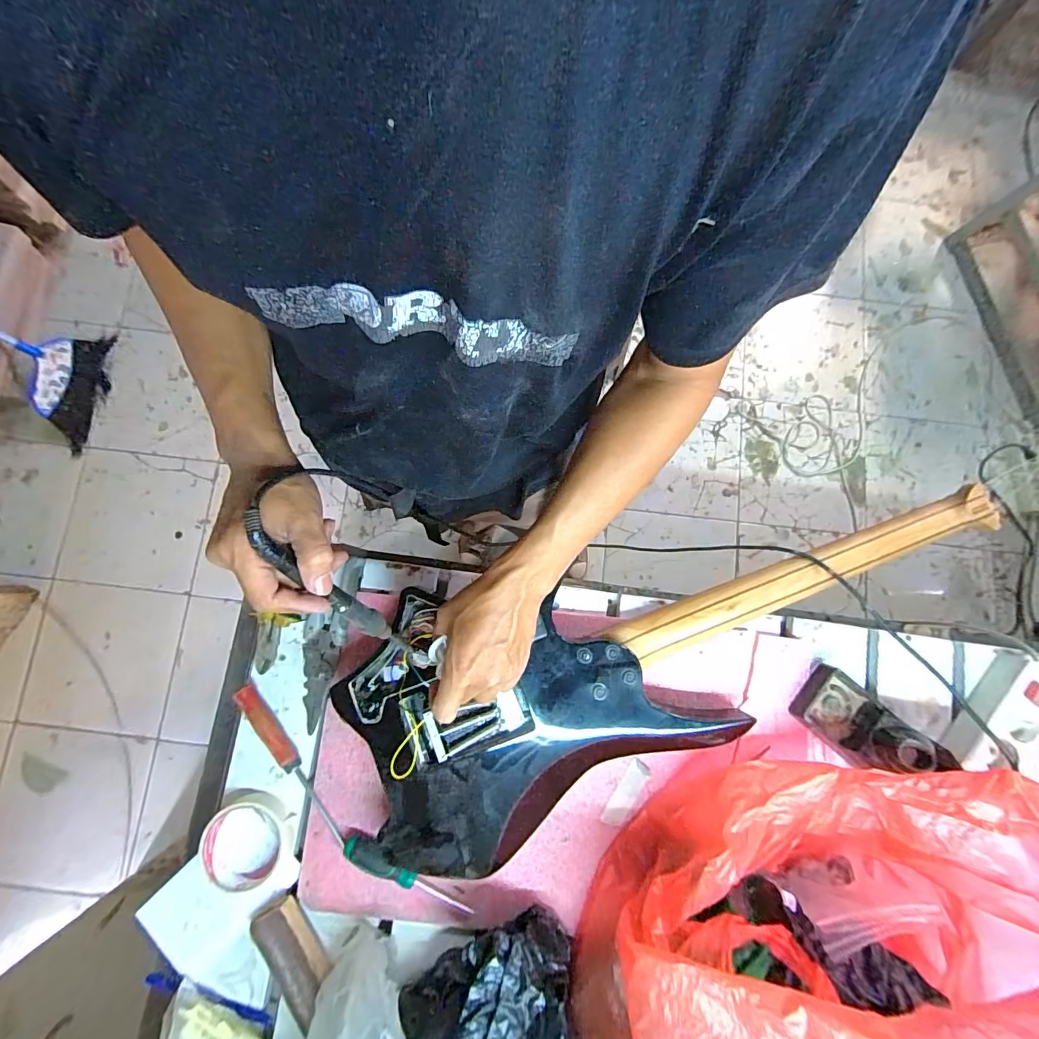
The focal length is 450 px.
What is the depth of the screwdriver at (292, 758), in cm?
48.4
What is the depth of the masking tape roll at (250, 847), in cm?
47.2
